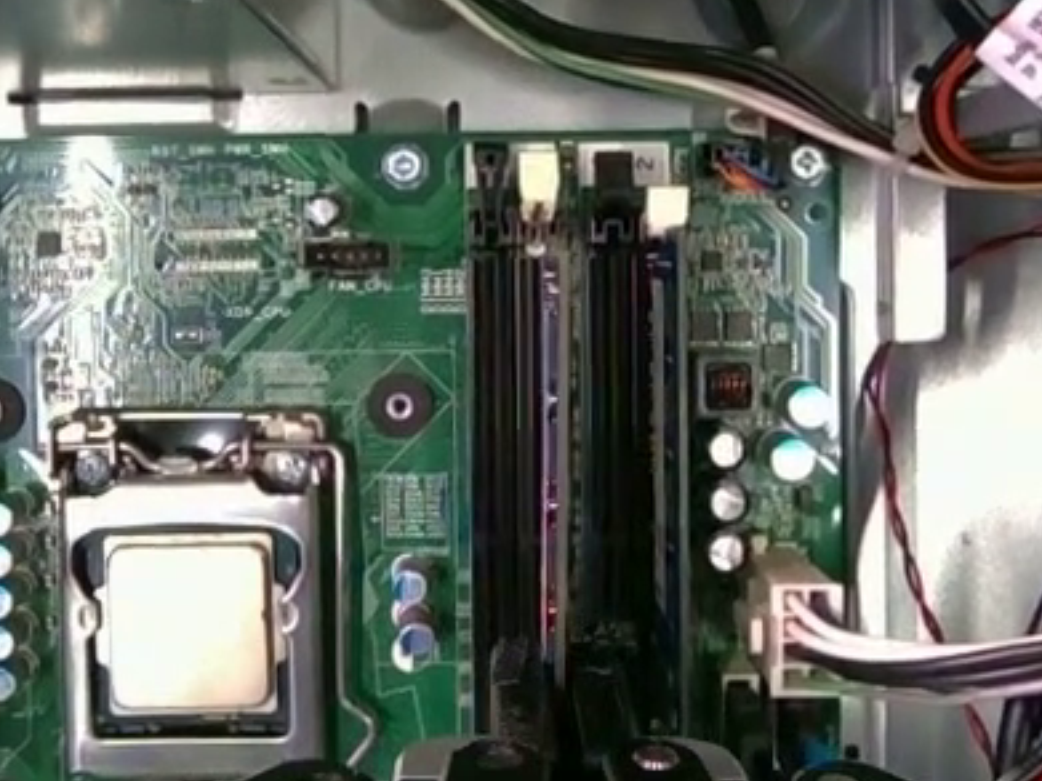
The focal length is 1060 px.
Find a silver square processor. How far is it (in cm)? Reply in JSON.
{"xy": [185, 598], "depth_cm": 18.8}
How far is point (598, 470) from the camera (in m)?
0.19
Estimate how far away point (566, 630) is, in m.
0.19
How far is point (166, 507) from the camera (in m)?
0.19
